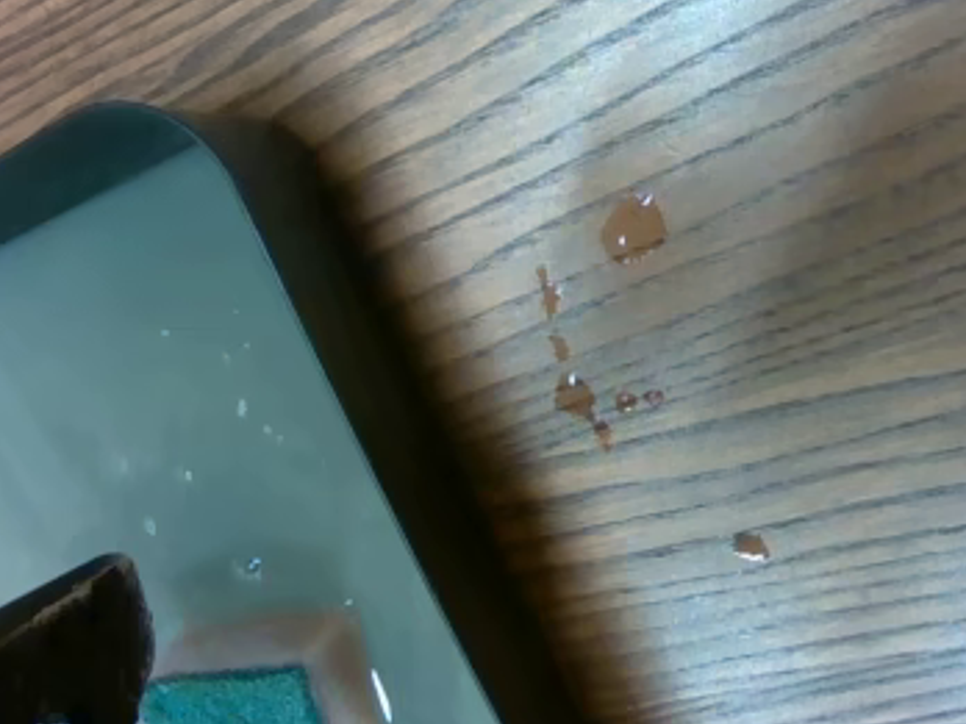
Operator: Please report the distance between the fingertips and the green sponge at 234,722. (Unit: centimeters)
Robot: about 16.7 cm
